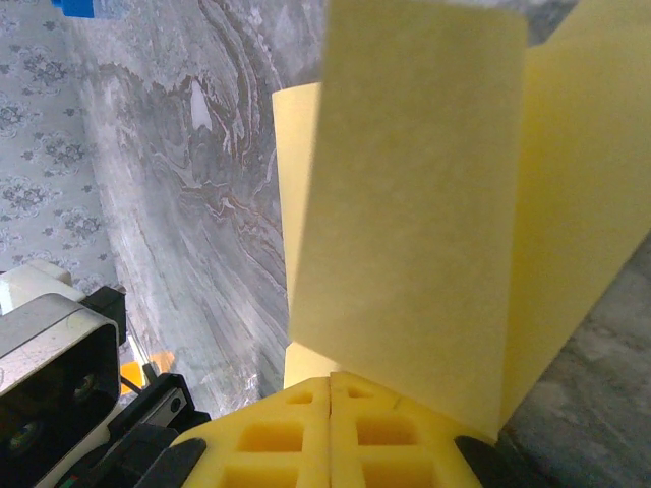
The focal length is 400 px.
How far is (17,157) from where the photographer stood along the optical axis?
56.7cm

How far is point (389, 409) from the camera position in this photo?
0.073 m

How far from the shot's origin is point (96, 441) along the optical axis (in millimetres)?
149

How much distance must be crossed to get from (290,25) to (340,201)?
0.148 ft

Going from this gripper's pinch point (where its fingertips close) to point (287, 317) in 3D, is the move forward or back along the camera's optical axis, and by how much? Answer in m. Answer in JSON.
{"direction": "forward", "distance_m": 0.028}

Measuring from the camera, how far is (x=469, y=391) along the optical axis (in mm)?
64

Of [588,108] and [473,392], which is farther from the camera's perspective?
[473,392]

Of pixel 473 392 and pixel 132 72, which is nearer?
pixel 473 392

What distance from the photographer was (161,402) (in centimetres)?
17.1

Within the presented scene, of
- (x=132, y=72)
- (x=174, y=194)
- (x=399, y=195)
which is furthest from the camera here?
(x=132, y=72)

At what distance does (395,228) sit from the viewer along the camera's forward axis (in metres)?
0.064

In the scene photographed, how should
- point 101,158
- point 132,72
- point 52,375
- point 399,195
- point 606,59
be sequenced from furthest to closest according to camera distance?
1. point 101,158
2. point 132,72
3. point 52,375
4. point 399,195
5. point 606,59

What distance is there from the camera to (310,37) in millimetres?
81

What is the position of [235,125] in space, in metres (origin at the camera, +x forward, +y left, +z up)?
(0.123, 0.028, 0.037)

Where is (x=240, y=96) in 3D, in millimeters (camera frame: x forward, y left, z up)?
(115, 25, 43)

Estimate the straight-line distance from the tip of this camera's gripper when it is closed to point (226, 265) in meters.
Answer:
0.084

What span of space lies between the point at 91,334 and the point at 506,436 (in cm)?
10.5

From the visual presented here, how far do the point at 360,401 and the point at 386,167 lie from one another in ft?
0.147

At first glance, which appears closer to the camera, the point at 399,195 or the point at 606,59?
the point at 606,59

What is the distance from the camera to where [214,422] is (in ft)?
0.230

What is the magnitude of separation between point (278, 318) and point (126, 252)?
389 mm

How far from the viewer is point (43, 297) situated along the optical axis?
0.115m

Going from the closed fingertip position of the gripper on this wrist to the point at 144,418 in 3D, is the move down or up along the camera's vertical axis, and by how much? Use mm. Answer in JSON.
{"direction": "down", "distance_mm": 36}

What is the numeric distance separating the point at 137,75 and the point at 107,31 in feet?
0.269

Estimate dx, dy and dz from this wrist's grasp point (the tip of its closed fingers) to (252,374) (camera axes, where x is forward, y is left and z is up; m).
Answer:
(0.070, 0.032, -0.018)

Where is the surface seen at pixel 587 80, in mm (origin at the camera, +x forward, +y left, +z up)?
(42, -28, 17)
